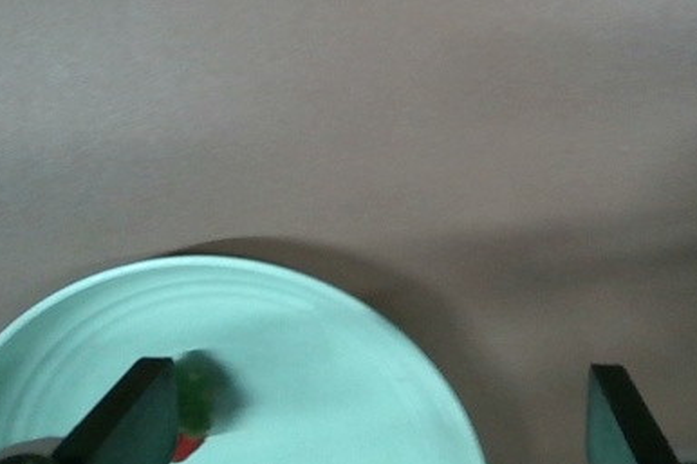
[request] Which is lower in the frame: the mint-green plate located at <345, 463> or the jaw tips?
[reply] the mint-green plate located at <345, 463>
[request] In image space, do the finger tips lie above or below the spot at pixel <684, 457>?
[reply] above
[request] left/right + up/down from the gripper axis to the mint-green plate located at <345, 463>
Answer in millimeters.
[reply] left 20 millimeters and down 67 millimeters
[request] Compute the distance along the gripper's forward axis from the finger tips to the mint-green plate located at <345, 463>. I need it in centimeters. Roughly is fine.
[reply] around 9 centimeters
